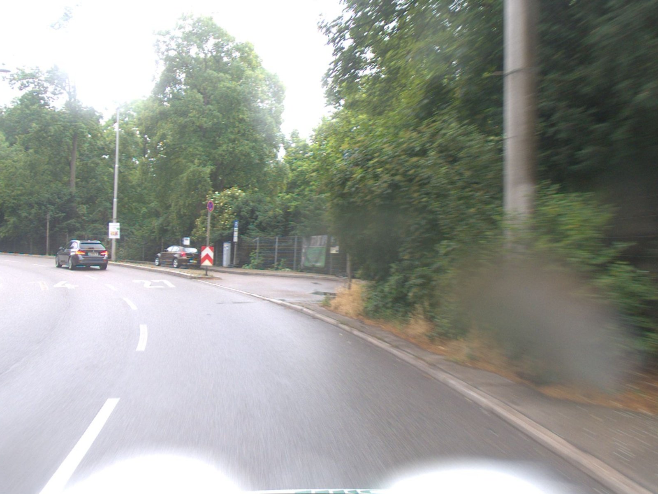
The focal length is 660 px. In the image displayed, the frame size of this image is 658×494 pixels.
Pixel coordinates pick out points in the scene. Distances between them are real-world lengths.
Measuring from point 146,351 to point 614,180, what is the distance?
6963 millimetres

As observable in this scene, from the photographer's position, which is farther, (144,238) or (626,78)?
(144,238)

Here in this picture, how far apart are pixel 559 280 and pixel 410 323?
14.5 ft

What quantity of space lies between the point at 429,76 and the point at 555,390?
615 centimetres

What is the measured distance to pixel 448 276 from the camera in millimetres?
10585

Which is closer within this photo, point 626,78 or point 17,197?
point 626,78

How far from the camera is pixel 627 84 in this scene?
23.7ft

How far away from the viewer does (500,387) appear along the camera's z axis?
687 cm

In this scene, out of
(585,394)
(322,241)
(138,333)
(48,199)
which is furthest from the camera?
(48,199)

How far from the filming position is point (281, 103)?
183 feet

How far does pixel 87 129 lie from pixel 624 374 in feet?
204

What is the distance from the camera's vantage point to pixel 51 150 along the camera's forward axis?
68675 millimetres

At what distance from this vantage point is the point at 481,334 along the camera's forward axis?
8868 millimetres

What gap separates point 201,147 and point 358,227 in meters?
37.5

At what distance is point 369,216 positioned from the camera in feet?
41.2

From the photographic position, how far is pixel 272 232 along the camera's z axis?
41811 millimetres

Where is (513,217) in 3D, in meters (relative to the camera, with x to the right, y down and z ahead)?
(2.07, -0.31, 7.48)

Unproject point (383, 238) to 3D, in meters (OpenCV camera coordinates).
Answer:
(1.00, -0.15, 12.26)

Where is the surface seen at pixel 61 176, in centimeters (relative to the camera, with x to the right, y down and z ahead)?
(-2881, -723, 7071)

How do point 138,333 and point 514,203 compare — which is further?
point 138,333

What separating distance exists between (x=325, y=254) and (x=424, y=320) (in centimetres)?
2276

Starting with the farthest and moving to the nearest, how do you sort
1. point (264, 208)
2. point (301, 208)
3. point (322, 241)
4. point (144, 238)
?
point (144, 238), point (264, 208), point (301, 208), point (322, 241)

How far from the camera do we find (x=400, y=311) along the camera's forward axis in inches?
480
